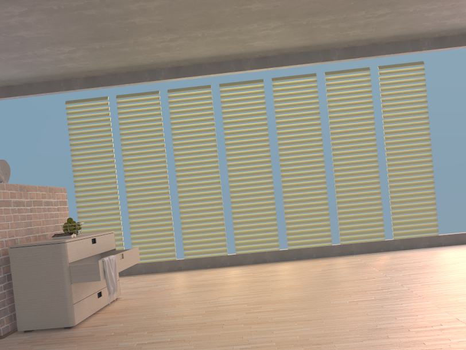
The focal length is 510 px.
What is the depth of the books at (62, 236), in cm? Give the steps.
Edges: (51, 237), (76, 235)
True span ≈ 19.3 cm
Span in the image = √((76 - 51)² + (237 - 235)²) = 25 px
Distance from the camera = focal length × true span / span in the image = 510 × 19.3 / 25 = 393.7 cm
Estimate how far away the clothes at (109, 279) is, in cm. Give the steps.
Edges: (107, 256), (114, 300)
True span ≈ 32.6 cm
Span in the image = √((114 - 107)² + (300 - 256)²) = 45 px
Distance from the camera = focal length × true span / span in the image = 510 × 32.6 / 45 = 369.5 cm
